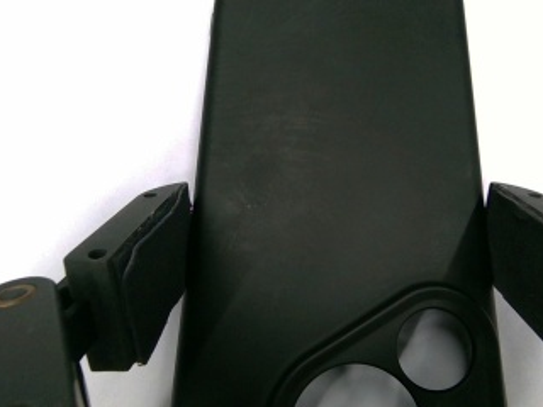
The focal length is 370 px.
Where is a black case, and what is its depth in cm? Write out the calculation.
Pixel: (340, 233)
Endpoints: (195, 203), (482, 203)
Size in pixels = 482 - 195 = 287 px
Physical size: about 7.0 cm
Distance from the camera = focal length * physical size / size in pixels = 370 * 7.0 / 287 = 9.0 cm
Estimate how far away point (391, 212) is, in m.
0.089
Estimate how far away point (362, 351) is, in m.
0.082
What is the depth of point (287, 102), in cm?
9.5
